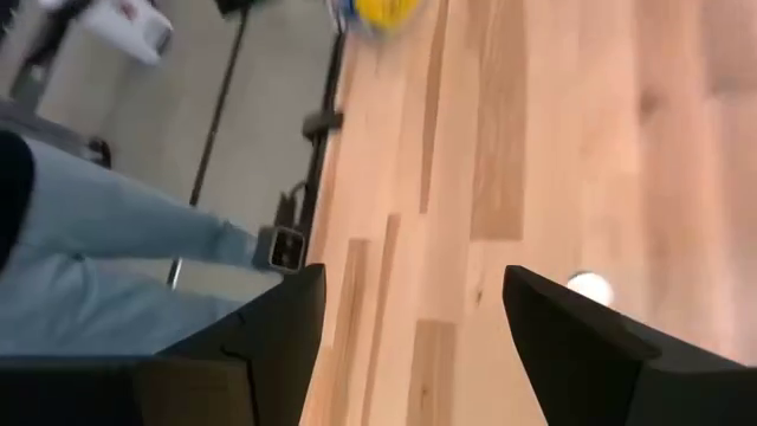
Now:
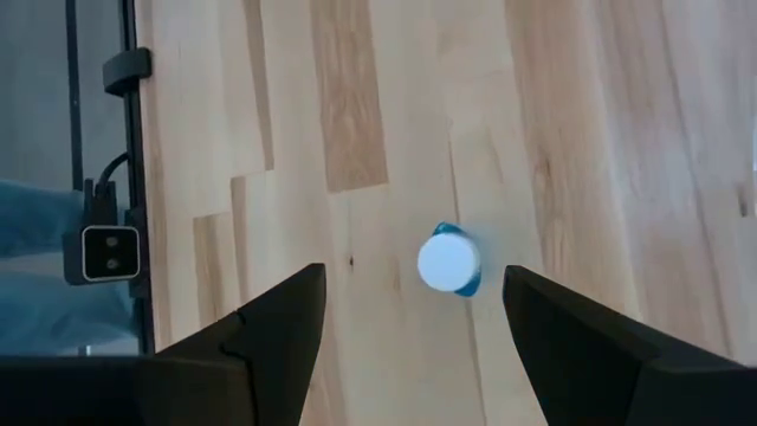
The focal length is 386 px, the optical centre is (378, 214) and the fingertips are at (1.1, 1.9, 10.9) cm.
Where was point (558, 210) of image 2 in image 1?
[669, 289]
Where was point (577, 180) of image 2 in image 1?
[689, 270]
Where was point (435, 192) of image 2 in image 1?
[562, 255]
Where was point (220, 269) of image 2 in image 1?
[364, 283]
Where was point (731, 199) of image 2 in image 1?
out of view
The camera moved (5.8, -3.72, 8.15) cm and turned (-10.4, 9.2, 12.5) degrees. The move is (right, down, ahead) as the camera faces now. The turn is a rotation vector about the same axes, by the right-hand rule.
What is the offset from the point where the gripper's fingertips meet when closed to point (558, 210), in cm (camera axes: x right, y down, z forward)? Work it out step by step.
Same point in image 1: (669, 289)
Lens distortion: small
Without the rotation = (669, 289) rotated by (10.4, -9.2, -12.5) degrees = (582, 163)
Shift in y = 163 - 210 = -47 px
Pixels from centre = 163 - 214 = -51 px
Depth = (focal length · move down - pixels from centre · move ahead) / shift = (386 · (-3.72) - (-51) · 8.15) / (-47) = (-1435.92 - (-415.65)) / (-47) = -1020.27 / (-47) = 21.7 cm
Right of the camera = (x - centre x) · depth / focal length = (558 - 378) · 21.7 / 386 = 10.1 cm
Down from the camera = (y - centre y) · depth / focal length = (210 - 214) · 21.7 / 386 = -0.2 cm
Offset = (right, down, depth) - fingertips = (10.1, -0.2, 21.7) - (1.1, 1.9, 10.9) = (9.0, -2.1, 10.8) cm
Is that point where the fingertips would close? no
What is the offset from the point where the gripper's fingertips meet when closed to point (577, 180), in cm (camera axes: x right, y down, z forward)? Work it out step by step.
Same point in image 1: (689, 270)
Lens distortion: small
Without the rotation = (689, 270) rotated by (10.4, -9.2, -12.5) degrees = (596, 142)
Shift in y = 142 - 180 = -38 px
Pixels from centre = 142 - 214 = -72 px
Depth = (focal length · move down - pixels from centre · move ahead) / shift = (386 · (-3.72) - (-72) · 8.15) / (-38) = (-1435.92 - (-586.8)) / (-38) = -849.12 / (-38) = 22.3 cm
Right of the camera = (x - centre x) · depth / focal length = (577 - 378) · 22.3 / 386 = 11.5 cm
Down from the camera = (y - centre y) · depth / focal length = (180 - 214) · 22.3 / 386 = -2.0 cm
Offset = (right, down, depth) - fingertips = (11.5, -2.0, 22.3) - (1.1, 1.9, 10.9) = (10.4, -3.9, 11.4) cm
Is that point where the fingertips would close? no
